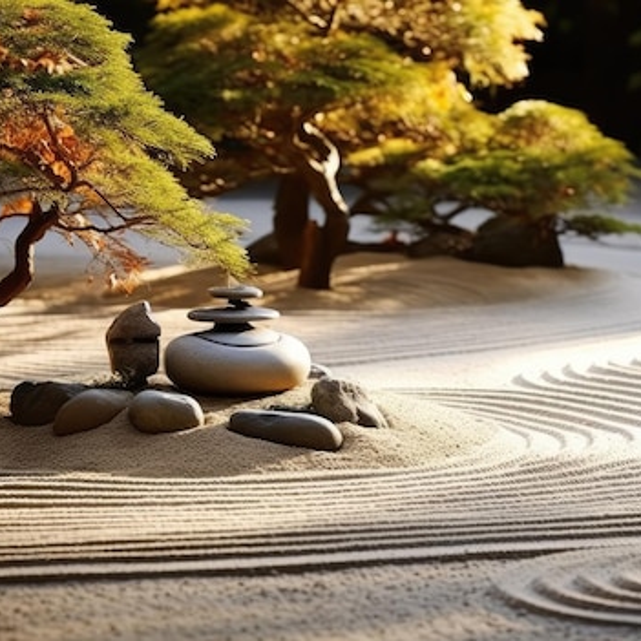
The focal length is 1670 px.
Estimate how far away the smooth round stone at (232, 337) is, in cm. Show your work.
Edges: (193, 334), (282, 336)
True size ~ 34.1 cm
Apparent size = sqrt((282 - 193)**2 + (336 - 334)**2) = 89 px
Distance from the camera = focal length * true size / apparent size = 1670 * 34.1 / 89 = 639.9 cm
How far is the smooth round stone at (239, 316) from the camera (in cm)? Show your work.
Edges: (187, 315), (279, 315)
True size ~ 35.5 cm
Apparent size = 279 - 187 = 92 px
Distance from the camera = focal length * true size / apparent size = 1670 * 35.5 / 92 = 644.4 cm
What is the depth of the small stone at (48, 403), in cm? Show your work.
Edges: (12, 388), (87, 388)
True size ~ 26.9 cm
Apparent size = 87 - 12 = 75 px
Distance from the camera = focal length * true size / apparent size = 1670 * 26.9 / 75 = 599.0 cm
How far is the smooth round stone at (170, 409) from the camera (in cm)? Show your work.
Edges: (127, 413), (203, 413)
True size ~ 26.5 cm
Apparent size = 203 - 127 = 76 px
Distance from the camera = focal length * true size / apparent size = 1670 * 26.5 / 76 = 582.3 cm
